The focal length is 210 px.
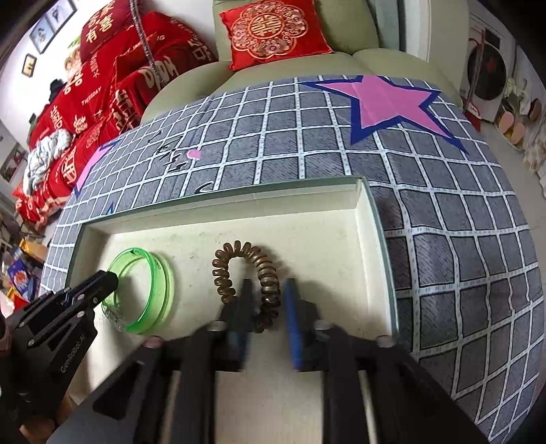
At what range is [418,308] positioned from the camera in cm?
10.4

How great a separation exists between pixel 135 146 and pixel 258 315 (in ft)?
1.154

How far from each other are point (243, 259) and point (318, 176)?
0.301 feet

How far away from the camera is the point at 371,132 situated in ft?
0.589

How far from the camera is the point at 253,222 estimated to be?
0.514ft

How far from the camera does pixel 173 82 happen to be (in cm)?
56.1

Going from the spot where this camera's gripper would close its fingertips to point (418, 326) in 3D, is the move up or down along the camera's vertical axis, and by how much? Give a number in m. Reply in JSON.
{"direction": "down", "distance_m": 0.023}

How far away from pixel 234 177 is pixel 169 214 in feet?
0.226

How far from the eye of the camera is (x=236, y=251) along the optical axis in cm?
14.0

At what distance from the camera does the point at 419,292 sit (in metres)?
0.108

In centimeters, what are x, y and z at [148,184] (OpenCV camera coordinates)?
(-14.6, -6.0, 22.3)

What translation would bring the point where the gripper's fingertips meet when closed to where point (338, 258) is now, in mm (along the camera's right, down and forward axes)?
(46, -20, 4)

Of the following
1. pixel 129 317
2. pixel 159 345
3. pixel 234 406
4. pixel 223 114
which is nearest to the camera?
pixel 159 345

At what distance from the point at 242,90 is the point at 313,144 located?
7.48 inches

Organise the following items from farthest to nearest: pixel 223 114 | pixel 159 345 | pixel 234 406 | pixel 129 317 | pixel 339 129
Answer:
pixel 223 114 → pixel 339 129 → pixel 129 317 → pixel 234 406 → pixel 159 345

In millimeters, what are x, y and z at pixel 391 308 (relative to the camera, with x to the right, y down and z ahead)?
(61, 37, 86)

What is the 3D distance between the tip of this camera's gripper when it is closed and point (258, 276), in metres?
0.011

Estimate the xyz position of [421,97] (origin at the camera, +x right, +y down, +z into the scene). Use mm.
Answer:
(230, -203, 199)

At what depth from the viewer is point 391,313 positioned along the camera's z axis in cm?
8.5

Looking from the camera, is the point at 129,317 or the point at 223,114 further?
the point at 223,114

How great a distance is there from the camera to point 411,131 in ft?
0.565

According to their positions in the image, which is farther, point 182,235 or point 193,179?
point 193,179

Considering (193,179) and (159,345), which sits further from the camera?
(193,179)

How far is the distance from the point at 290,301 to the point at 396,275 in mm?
76

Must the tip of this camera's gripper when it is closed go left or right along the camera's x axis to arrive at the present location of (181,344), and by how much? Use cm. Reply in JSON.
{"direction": "left", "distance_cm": 3.7}

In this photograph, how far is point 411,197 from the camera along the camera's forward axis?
5.46 inches

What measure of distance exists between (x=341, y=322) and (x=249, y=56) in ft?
2.906
